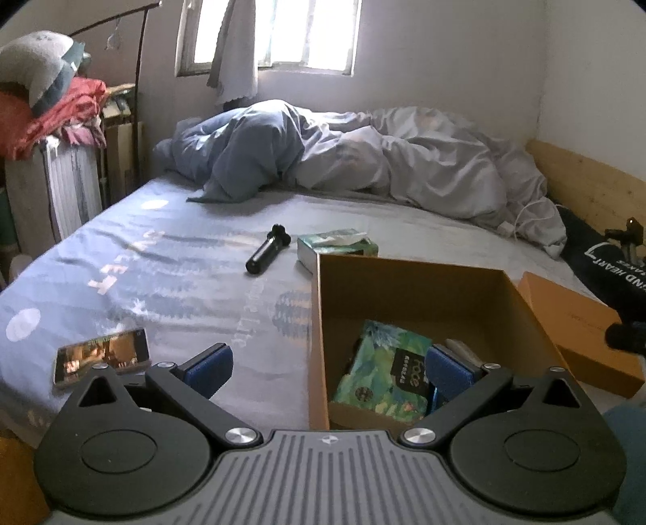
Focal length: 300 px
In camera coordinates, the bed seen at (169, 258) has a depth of 54.5cm.
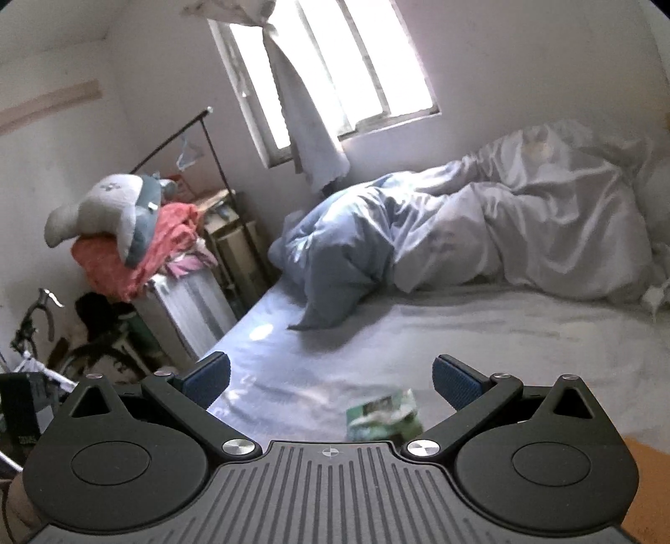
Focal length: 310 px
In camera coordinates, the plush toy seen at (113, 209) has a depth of 112.4cm.
